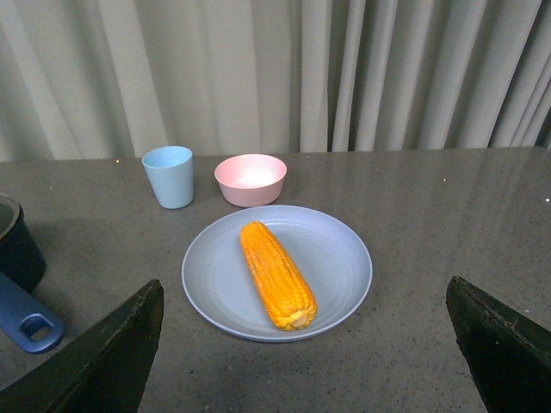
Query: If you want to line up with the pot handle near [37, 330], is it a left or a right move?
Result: left
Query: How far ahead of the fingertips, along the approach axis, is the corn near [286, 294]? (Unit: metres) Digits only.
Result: 0.182
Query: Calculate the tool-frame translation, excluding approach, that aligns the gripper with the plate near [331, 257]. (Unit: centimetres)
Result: right 6.4 / down 20.6
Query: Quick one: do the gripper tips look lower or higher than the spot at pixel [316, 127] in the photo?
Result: lower
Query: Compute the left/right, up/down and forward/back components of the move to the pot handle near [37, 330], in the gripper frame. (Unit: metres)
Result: left 0.199 / down 0.150 / forward 0.111
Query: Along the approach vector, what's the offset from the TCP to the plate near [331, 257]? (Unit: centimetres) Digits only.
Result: 27.9
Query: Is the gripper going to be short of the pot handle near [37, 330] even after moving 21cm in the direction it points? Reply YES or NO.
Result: NO
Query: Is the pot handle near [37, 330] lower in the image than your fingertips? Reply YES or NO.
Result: YES
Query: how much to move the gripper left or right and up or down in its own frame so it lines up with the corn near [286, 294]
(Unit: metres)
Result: right 0.002 / down 0.178
